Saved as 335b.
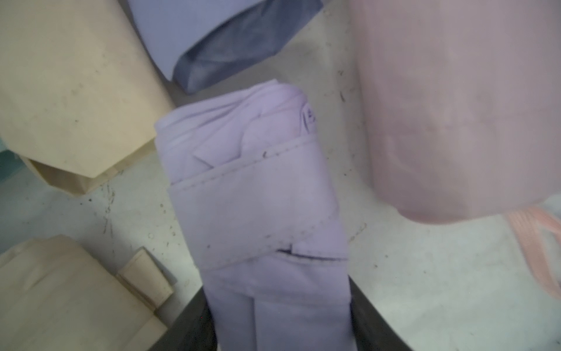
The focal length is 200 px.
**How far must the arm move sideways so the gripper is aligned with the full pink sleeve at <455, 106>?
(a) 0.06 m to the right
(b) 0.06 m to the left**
(a) 0.06 m to the right

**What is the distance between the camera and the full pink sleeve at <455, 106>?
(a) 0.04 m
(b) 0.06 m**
(b) 0.06 m

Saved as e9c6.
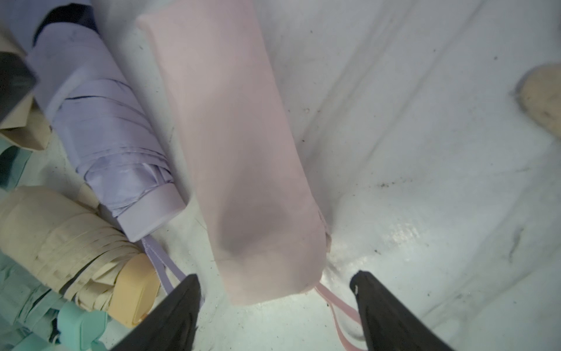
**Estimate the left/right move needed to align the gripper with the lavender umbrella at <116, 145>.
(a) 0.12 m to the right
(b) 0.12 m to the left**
(b) 0.12 m to the left

